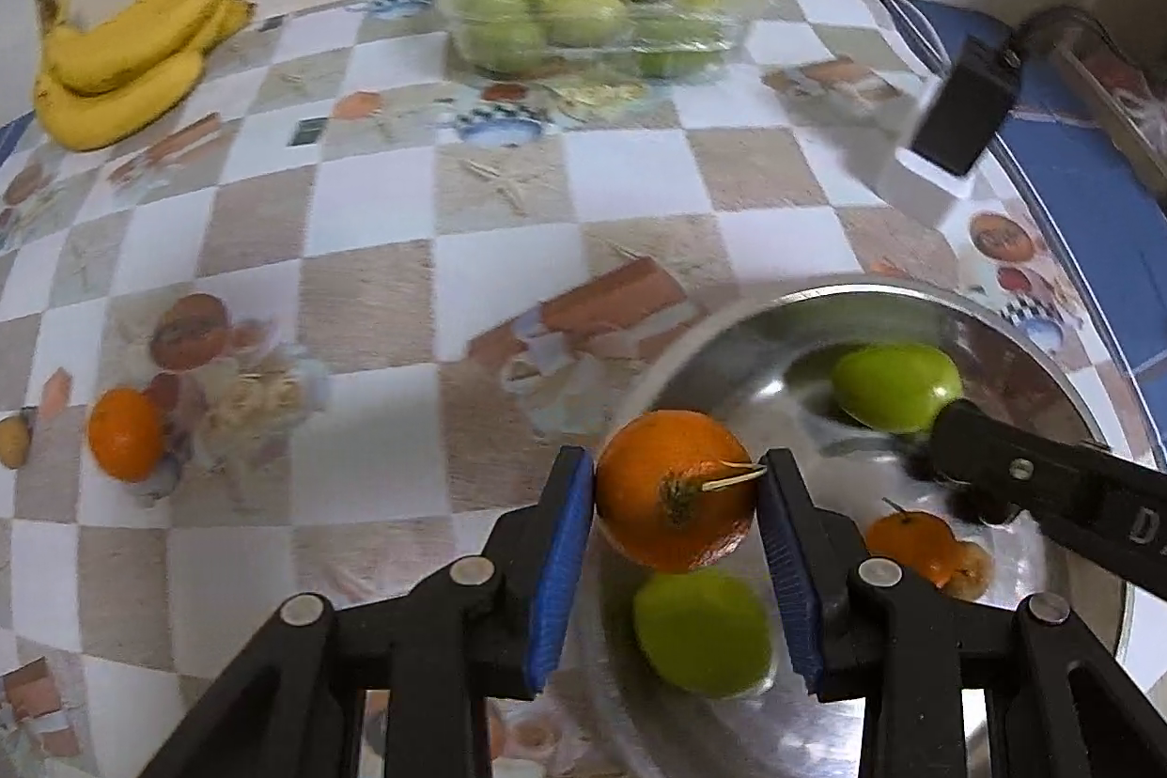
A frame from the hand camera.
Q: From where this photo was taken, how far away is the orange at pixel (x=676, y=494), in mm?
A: Approx. 112 millimetres.
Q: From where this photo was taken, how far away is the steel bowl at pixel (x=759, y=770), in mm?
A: Approx. 152 millimetres.
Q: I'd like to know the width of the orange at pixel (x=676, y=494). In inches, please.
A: Approx. 1.4 inches.
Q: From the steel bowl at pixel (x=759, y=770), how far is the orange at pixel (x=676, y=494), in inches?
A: Approx. 5.2 inches.
